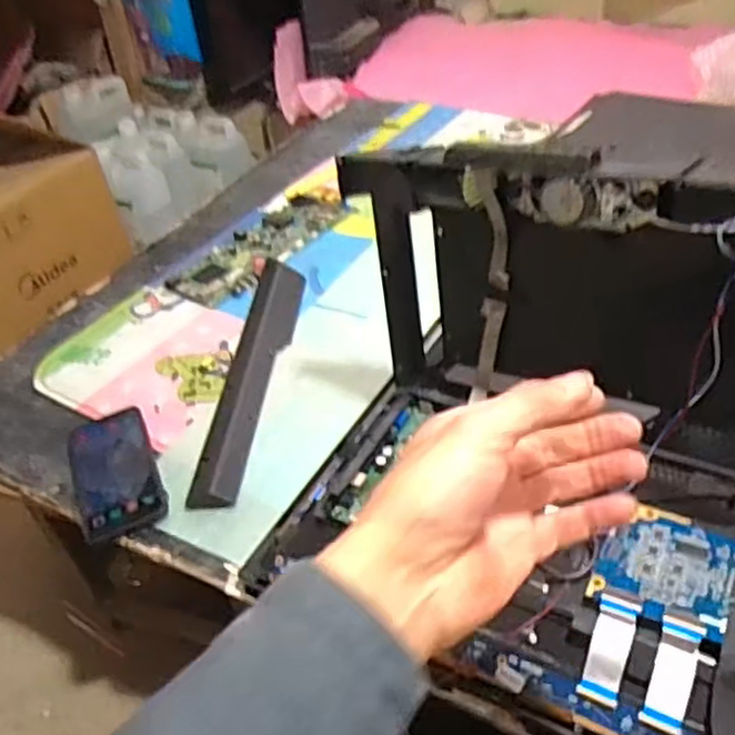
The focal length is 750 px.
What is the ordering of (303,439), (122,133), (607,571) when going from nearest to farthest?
(607,571)
(303,439)
(122,133)

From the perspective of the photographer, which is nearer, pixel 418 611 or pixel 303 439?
pixel 418 611

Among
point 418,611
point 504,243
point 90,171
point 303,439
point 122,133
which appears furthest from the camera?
point 122,133

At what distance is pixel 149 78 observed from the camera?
5.523 ft

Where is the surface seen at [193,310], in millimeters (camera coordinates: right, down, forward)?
(-216, -71, 935)

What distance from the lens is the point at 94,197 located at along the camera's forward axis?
1288mm

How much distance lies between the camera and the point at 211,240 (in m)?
1.069

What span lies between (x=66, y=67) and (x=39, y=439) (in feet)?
3.766

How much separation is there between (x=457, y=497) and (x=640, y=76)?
163.7 cm

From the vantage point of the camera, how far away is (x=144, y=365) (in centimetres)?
86.4

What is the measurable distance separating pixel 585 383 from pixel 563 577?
10.37 inches

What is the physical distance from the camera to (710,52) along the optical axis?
1349mm

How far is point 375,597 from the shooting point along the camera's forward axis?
0.954 feet

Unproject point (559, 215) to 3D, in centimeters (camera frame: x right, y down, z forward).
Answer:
(13.6, -10.8, 53.5)

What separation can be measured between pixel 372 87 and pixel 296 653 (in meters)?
1.549

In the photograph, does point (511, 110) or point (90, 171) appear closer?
point (90, 171)

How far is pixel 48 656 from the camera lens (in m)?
0.919

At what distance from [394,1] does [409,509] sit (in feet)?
5.537

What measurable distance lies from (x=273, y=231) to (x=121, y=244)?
43.8 centimetres

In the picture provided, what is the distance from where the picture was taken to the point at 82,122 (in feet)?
5.062

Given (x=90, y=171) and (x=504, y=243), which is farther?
(x=90, y=171)

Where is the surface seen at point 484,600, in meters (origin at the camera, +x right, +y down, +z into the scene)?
(0.050, 0.099, 0.320)

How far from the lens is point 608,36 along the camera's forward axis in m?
1.796
